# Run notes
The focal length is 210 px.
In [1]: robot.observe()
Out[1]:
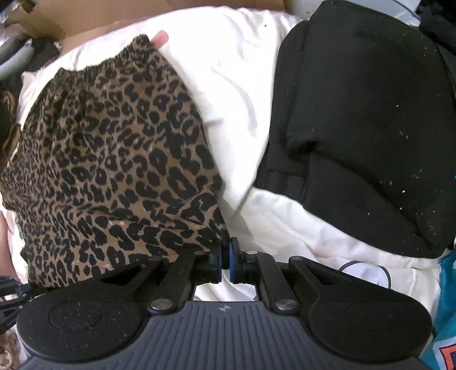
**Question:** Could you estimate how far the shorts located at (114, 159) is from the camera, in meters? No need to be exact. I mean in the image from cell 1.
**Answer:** 0.23

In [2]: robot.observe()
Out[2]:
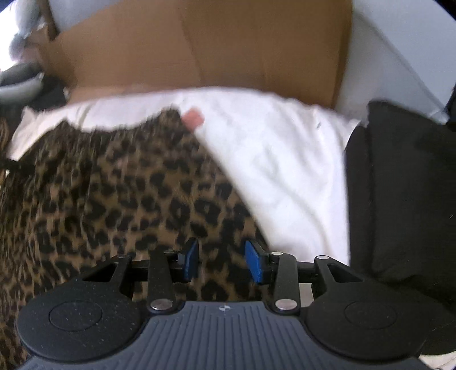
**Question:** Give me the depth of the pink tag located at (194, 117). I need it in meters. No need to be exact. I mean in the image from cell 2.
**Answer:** 0.28

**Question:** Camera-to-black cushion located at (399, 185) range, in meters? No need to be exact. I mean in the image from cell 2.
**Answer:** 0.15

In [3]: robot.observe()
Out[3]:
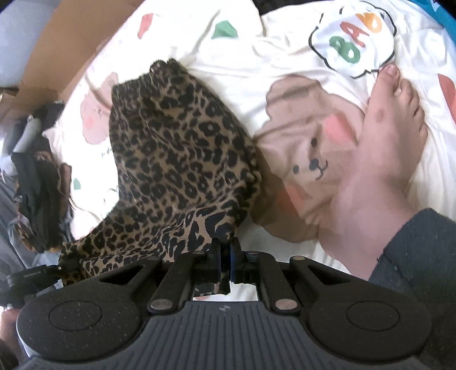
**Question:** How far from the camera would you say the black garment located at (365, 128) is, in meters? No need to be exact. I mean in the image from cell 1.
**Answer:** 0.15

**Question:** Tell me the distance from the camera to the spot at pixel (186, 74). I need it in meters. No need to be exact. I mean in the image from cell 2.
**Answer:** 0.34

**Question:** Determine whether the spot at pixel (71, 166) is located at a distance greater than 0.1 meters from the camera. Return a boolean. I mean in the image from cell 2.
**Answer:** true

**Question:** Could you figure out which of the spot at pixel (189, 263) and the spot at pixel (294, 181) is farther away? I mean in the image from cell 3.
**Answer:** spot at pixel (294, 181)

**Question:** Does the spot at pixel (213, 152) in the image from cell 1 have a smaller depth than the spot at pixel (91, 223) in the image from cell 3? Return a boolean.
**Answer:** true

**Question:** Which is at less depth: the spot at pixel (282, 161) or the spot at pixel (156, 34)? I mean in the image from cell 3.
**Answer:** spot at pixel (282, 161)

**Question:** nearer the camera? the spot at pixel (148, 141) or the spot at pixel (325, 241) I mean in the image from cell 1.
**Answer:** spot at pixel (325, 241)

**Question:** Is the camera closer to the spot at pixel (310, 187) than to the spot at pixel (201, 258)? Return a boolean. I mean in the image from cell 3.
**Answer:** false

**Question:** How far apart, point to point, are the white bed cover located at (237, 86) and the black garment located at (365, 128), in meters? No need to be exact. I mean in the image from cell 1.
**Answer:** 0.15

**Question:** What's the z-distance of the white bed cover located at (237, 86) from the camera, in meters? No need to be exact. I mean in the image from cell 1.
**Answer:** 0.23

